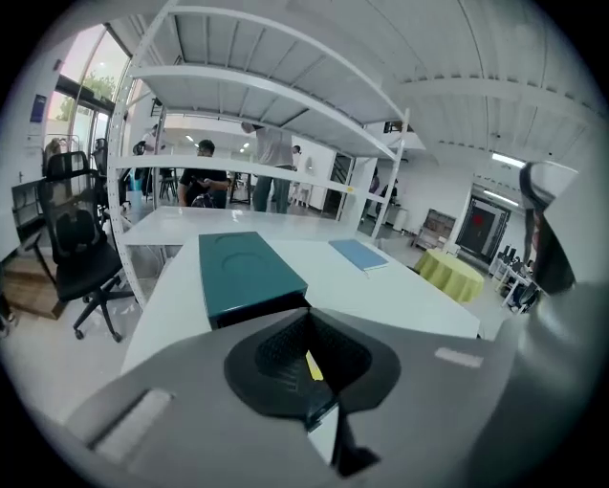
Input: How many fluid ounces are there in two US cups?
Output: There are 16 US fluid ounces in two US cups.
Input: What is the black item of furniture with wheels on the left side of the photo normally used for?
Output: It is normally used for sitting, typically while working at a desk.
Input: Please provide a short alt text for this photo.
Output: A wide-angle gripper view shows a white table with a teal box and a flat blue item, in front of white metal shelving in a busy indoor space.
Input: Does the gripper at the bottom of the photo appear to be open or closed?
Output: It appears mostly closed.
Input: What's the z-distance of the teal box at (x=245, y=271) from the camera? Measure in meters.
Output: Approximately 0.23 metres.
